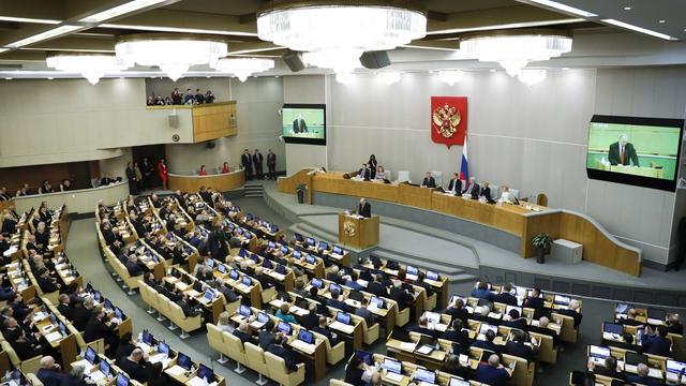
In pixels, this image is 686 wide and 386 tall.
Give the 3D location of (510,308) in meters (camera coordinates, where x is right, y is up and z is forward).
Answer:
(3.45, -2.37, 10.77)

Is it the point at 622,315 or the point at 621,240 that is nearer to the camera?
the point at 622,315

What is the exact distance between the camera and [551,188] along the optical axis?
632 inches

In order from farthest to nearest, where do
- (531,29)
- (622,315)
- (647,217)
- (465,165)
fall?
(465,165) → (647,217) → (622,315) → (531,29)

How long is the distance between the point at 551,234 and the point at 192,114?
51.7ft

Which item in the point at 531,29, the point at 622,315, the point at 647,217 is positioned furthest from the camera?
the point at 647,217

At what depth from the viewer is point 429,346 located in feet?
30.7

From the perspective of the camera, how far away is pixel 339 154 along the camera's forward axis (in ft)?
75.0

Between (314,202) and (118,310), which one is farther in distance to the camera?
(314,202)

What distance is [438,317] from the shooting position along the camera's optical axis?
10383 millimetres

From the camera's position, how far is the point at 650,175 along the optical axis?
12617 mm

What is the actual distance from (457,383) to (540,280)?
6.56 meters

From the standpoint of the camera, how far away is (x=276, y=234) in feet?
54.4

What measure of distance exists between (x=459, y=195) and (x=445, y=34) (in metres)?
7.46

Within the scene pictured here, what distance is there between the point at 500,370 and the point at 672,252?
7.95 m

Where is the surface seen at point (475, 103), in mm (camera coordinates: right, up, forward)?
(4569, 3089, 18078)

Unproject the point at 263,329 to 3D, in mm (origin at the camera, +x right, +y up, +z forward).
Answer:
(-1523, -2607, 9992)

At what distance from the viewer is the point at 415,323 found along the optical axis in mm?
11695

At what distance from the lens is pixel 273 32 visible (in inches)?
177

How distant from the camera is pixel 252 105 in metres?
27.0

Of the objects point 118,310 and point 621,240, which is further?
point 621,240

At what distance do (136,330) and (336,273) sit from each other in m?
4.66

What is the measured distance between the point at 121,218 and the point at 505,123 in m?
13.6
